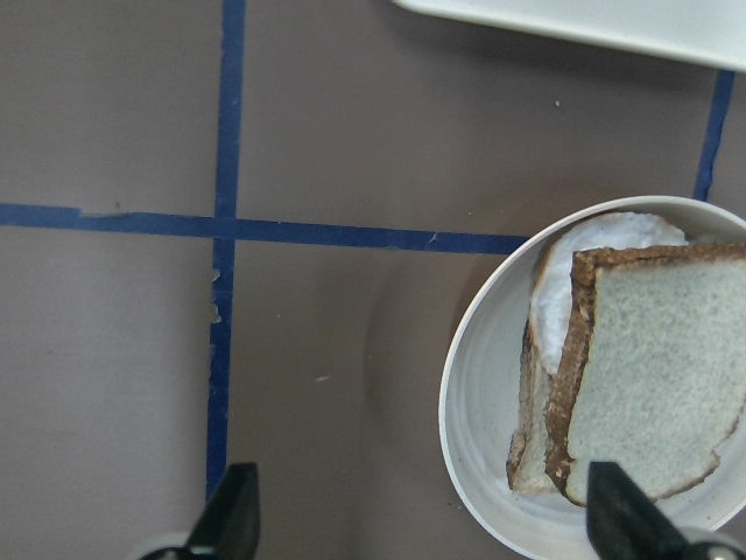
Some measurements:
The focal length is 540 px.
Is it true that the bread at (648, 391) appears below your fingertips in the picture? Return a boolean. false
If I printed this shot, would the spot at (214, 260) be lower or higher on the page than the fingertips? higher
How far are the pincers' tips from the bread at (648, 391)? approx. 5.7 inches
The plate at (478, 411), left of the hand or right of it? right
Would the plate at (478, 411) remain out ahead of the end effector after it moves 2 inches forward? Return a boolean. true
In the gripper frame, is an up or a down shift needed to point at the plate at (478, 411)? down
